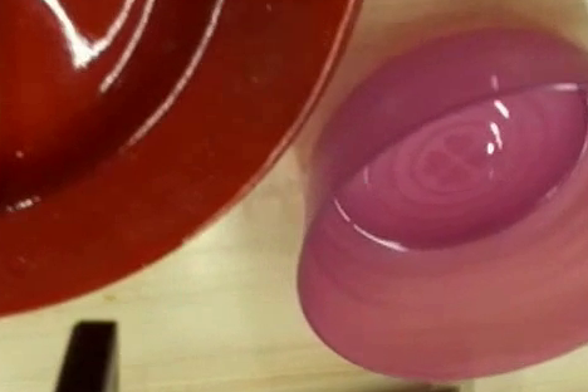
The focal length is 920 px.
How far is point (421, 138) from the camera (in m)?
0.288
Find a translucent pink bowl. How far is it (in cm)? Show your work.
Location: (511, 189)
Endpoints: (487, 375), (534, 31)
Size in pixels = √((534 - 487)² + (375 - 31)²) = 347 px
Real size ≈ 11.4 cm
Distance from the camera = focal length × real size / size in pixels = 920 × 11.4 / 347 = 30.2 cm
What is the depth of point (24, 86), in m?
0.253
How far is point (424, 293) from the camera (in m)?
0.321
